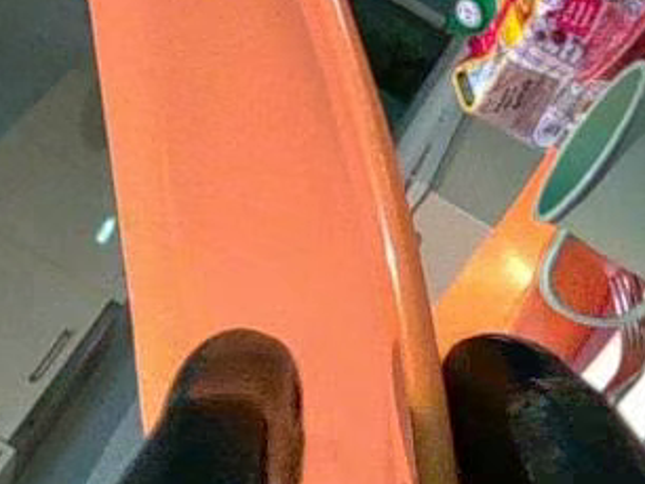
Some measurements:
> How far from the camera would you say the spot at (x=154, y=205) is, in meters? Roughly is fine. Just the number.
0.24
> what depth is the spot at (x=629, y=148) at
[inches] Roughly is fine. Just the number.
14
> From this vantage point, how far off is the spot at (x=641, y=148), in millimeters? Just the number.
348
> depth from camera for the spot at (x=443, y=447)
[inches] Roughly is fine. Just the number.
3
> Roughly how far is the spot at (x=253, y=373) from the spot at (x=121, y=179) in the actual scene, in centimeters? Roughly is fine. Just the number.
19
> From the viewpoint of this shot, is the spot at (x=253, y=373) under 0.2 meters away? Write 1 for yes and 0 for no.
1
